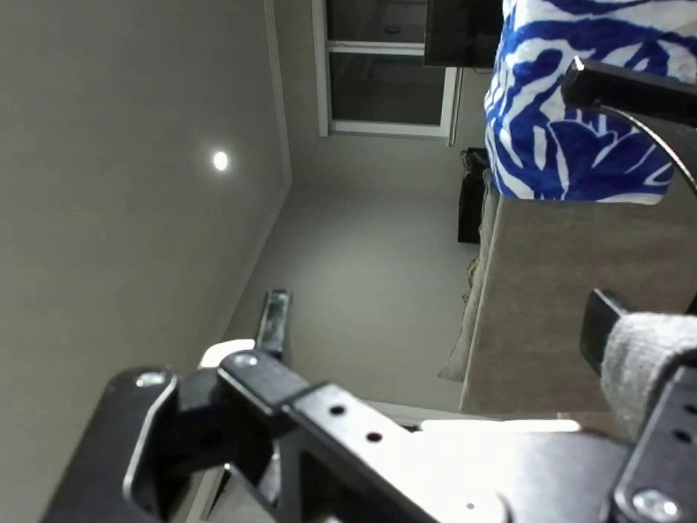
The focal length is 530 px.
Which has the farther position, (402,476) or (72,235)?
(72,235)

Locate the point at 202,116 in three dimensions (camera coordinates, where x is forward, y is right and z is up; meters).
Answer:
(3.277, -0.900, 0.895)

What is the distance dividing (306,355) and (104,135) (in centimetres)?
198.1

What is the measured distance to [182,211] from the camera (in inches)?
124.79

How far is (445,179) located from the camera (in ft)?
15.62

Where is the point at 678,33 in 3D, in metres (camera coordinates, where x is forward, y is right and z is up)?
(1.092, 0.670, 0.463)

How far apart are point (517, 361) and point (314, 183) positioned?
3.46 m

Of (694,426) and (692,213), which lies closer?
(694,426)

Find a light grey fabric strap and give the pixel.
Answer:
[694,337]

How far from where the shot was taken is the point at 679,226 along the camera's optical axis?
1529mm

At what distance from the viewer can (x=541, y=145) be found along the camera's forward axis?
4.205 feet

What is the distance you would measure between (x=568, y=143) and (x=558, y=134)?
34 mm

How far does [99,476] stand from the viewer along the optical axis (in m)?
0.08

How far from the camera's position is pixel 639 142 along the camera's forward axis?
4.019 feet

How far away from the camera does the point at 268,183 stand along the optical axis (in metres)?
4.61

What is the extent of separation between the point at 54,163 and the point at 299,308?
223.1 cm

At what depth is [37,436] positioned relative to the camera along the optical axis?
2167mm

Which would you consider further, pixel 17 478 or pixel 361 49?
pixel 361 49
